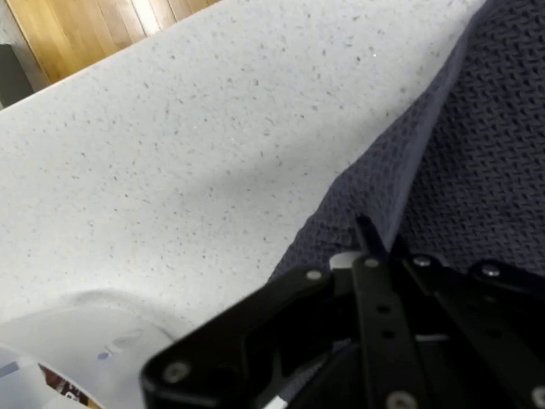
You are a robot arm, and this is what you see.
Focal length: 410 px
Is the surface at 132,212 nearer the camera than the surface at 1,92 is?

Yes.

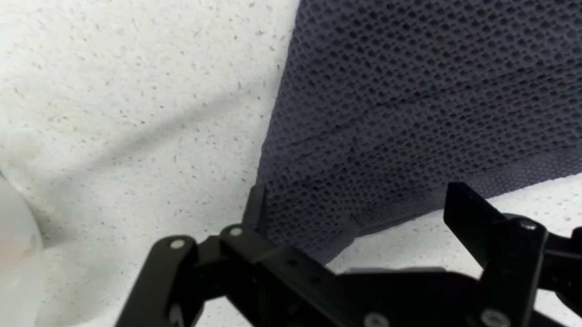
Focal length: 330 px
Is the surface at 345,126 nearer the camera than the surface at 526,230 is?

No.

